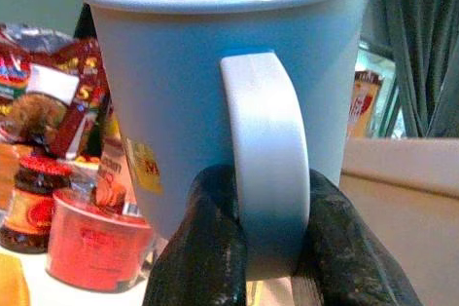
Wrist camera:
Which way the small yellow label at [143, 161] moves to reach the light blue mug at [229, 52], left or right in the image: right.
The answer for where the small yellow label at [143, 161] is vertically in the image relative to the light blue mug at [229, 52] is down.
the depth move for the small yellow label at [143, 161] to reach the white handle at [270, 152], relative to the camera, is closer
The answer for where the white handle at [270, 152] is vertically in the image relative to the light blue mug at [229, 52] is down.
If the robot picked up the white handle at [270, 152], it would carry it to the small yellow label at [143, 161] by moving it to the left in the frame.
